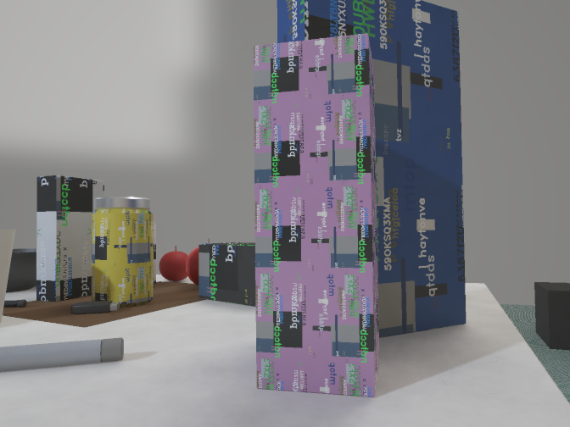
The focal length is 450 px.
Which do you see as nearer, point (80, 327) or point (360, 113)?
point (360, 113)

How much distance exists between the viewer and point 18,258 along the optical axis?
67.8 centimetres

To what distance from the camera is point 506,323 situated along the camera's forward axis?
43.7cm

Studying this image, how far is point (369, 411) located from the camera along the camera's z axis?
9.22 inches

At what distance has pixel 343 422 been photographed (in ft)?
0.727

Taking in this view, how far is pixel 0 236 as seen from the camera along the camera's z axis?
0.458 metres

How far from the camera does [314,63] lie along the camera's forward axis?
26.6cm

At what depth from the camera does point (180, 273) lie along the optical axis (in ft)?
2.646

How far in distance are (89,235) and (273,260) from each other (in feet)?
1.583

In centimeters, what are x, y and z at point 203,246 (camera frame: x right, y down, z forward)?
(-11.3, 4.5, 61.5)

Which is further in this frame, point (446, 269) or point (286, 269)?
point (446, 269)

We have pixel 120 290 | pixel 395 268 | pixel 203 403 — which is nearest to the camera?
pixel 203 403

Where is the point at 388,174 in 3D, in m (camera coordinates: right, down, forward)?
(0.092, -0.035, 0.396)

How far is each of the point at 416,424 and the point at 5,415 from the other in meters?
0.213

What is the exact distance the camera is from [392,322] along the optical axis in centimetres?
39.3

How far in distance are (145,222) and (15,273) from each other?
0.889 feet

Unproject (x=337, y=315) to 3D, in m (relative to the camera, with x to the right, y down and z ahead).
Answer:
(0.030, 0.059, 0.258)

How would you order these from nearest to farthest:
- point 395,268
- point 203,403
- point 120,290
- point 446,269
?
point 203,403
point 395,268
point 446,269
point 120,290

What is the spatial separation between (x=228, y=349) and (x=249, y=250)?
0.678 feet

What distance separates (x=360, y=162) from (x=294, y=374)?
13.1 cm

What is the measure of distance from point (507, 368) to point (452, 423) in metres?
0.107

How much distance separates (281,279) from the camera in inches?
10.51

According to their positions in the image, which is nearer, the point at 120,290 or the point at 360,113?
the point at 360,113
